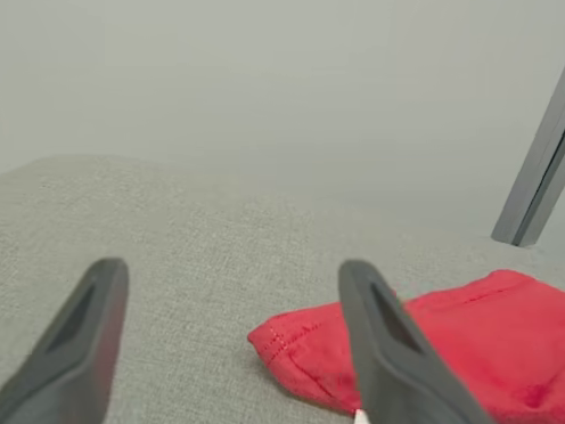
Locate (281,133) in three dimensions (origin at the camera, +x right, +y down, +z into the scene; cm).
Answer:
(-0.1, -10.7, 78.8)

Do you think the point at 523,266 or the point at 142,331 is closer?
the point at 142,331

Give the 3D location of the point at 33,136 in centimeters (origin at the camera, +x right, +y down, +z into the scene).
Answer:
(-39.4, -12.0, 87.1)

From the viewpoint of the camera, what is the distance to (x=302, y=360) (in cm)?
26.1

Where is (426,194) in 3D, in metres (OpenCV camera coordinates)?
(0.197, -0.023, 0.785)

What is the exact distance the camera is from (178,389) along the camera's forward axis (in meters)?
0.256

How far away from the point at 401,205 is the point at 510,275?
16.45 inches

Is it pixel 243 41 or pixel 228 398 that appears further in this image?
pixel 243 41

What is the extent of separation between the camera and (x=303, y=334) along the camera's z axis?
269 millimetres

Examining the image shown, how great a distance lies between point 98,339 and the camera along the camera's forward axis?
0.083 metres

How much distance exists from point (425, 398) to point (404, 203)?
737 millimetres

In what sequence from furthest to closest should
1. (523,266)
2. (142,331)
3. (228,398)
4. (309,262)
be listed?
(523,266), (309,262), (142,331), (228,398)

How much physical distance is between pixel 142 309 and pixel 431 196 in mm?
563

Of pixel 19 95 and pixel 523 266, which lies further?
pixel 19 95

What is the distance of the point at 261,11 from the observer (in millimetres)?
727

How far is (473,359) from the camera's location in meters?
0.280

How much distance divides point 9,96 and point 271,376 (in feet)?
2.484

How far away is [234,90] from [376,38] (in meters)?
0.199

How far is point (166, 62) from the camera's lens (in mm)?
778

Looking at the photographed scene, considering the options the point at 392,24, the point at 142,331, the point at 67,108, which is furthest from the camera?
the point at 67,108

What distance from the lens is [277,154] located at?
2.632 feet

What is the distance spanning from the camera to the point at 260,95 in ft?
2.534

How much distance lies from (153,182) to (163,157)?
0.378 m
